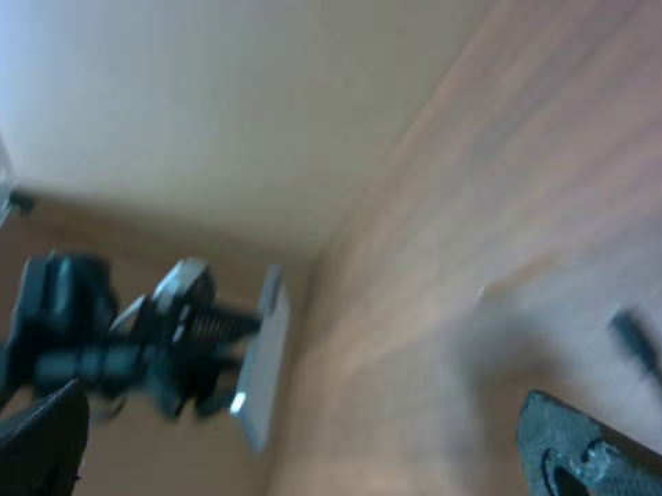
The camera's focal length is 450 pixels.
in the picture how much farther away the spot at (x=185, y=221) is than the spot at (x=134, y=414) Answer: 0.202 m
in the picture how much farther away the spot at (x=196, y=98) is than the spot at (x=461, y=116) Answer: 0.205 m
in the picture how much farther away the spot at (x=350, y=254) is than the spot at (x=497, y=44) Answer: 0.332 m
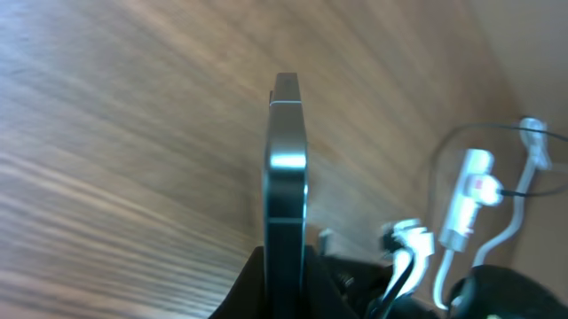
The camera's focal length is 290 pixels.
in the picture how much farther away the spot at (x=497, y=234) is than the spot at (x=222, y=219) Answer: 0.417 m
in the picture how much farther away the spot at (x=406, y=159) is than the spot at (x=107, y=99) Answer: 0.234 m
